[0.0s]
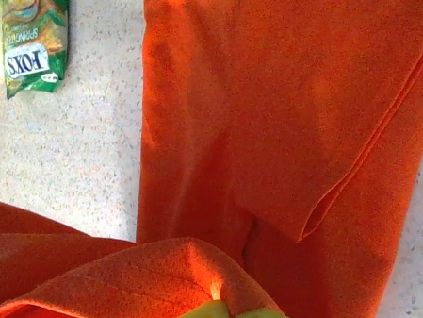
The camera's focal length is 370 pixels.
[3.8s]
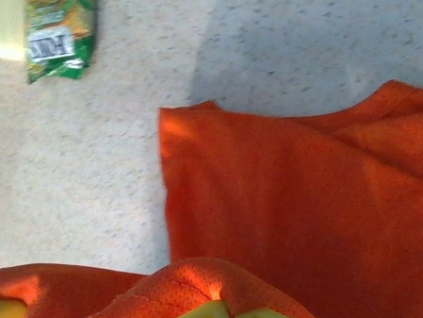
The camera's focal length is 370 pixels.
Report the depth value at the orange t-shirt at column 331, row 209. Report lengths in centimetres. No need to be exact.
21 centimeters
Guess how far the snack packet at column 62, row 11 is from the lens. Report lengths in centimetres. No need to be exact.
39 centimeters
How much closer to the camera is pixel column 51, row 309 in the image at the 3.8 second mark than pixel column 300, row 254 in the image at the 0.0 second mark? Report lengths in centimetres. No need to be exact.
8 centimeters
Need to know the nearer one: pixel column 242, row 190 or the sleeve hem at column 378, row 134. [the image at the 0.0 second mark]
The sleeve hem at column 378, row 134
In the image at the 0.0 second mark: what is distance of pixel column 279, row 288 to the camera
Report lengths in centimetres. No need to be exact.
24 centimeters
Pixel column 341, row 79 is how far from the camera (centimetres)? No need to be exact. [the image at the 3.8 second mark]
22 centimeters
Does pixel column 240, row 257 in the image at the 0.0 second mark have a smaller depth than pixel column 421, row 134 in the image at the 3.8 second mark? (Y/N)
N
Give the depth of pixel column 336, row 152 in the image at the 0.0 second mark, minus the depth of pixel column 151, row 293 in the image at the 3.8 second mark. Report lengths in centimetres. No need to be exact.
13 centimeters
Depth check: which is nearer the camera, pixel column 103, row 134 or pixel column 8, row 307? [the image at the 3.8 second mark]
Pixel column 8, row 307
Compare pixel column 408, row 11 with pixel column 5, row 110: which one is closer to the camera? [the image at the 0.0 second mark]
Pixel column 408, row 11
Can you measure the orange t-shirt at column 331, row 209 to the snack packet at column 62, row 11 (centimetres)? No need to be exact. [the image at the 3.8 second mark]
34 centimeters
